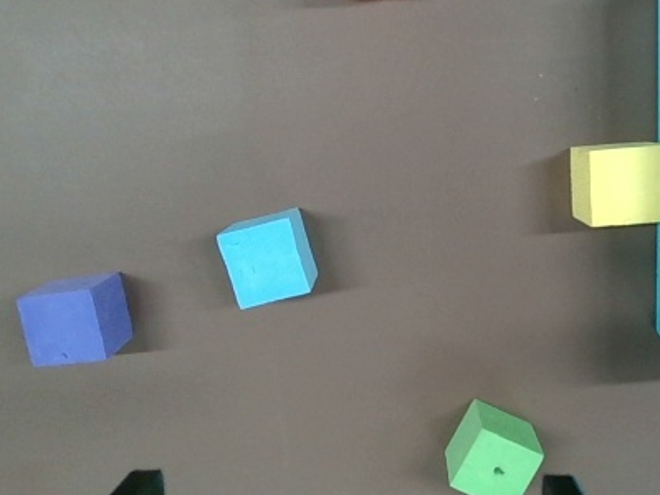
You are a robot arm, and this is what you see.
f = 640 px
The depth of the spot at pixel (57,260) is 23.3in.
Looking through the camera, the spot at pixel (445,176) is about 21.2in away.
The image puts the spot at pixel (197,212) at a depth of 22.4in.
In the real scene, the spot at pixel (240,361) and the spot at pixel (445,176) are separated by 9.8in, point to point.
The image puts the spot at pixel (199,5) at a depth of 21.0in.
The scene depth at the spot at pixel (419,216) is 21.6in.
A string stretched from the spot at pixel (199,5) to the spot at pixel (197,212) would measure 6.7in.
